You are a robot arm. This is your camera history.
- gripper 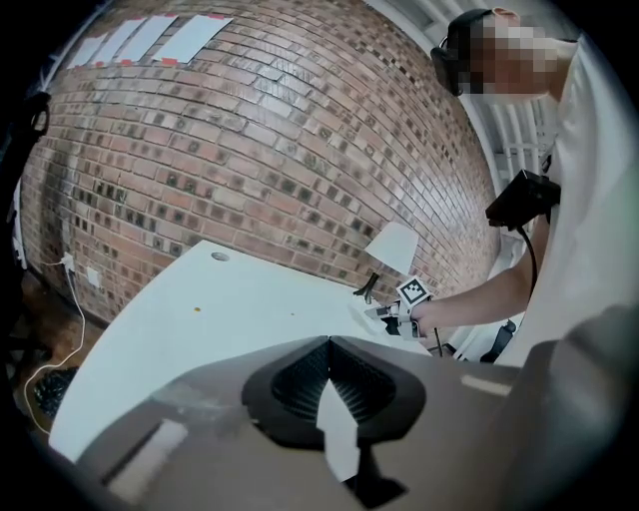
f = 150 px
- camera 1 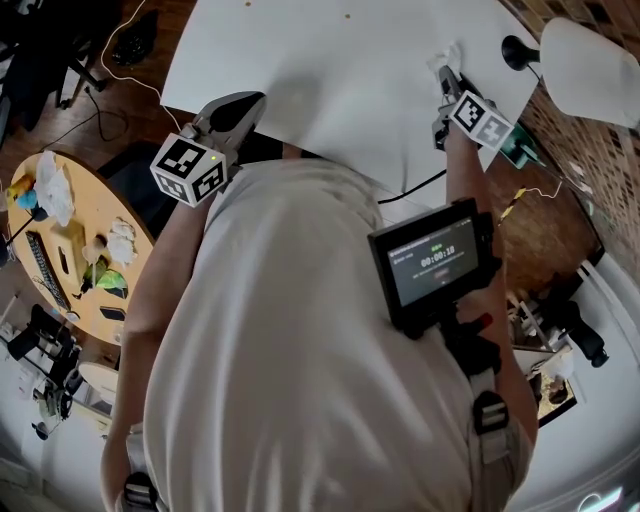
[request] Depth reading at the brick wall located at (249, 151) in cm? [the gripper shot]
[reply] 41.3 cm
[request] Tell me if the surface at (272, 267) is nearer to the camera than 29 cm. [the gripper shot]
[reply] No
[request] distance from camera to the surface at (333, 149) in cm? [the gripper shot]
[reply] 50.4 cm
